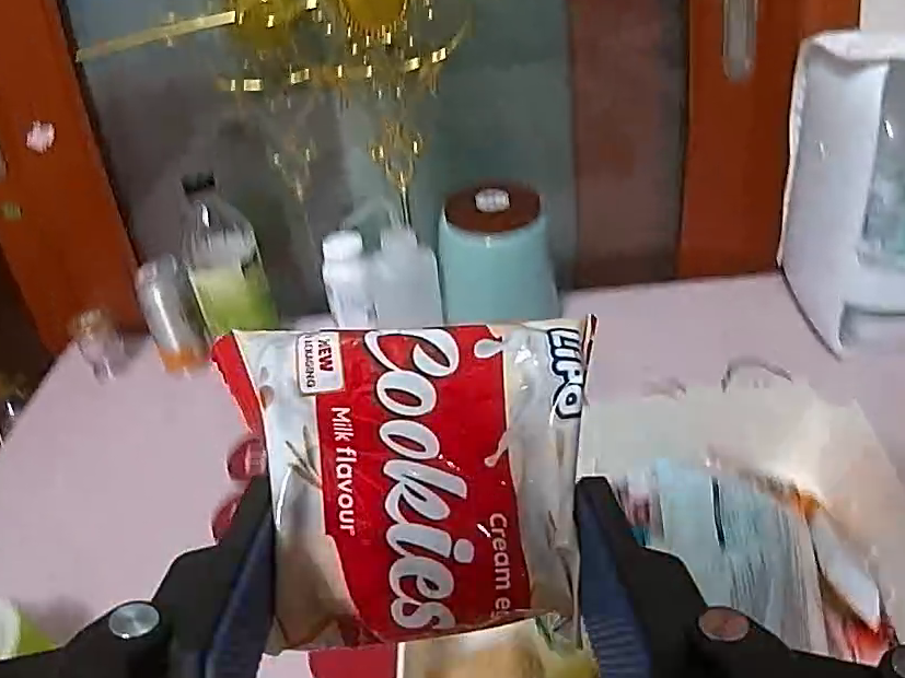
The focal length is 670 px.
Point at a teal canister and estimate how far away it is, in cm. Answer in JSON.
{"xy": [492, 242], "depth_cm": 57.2}
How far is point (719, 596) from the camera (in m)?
0.29
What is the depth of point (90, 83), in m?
0.60
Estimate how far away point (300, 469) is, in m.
0.11
